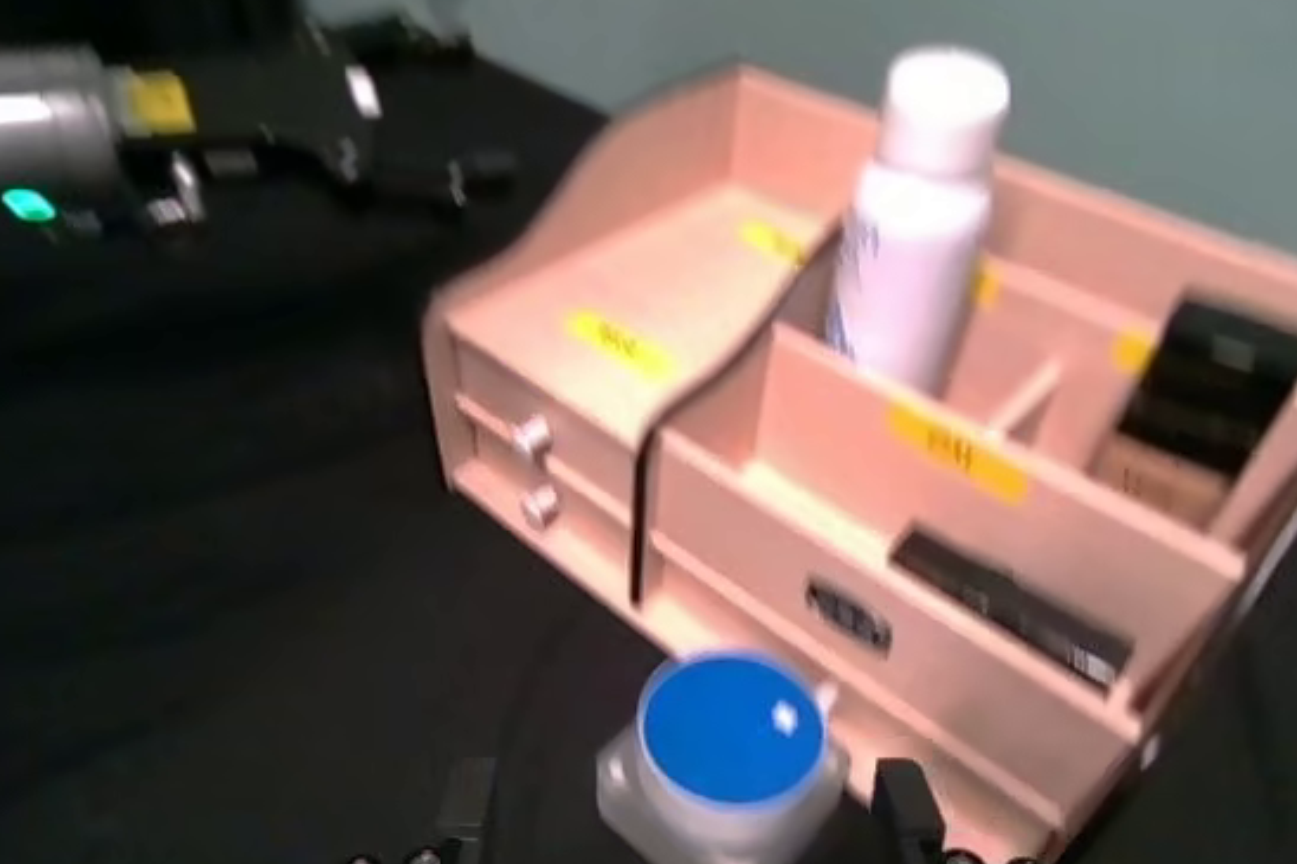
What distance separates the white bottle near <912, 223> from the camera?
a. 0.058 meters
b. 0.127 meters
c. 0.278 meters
c.
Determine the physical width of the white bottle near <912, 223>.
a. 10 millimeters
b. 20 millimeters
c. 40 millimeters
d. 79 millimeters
c.
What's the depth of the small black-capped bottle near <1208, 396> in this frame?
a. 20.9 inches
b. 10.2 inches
b.
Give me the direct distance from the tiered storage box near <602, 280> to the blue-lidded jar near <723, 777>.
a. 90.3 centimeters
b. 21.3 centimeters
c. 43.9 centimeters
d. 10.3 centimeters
b.
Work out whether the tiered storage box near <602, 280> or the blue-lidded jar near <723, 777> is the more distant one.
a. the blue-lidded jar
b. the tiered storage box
b.
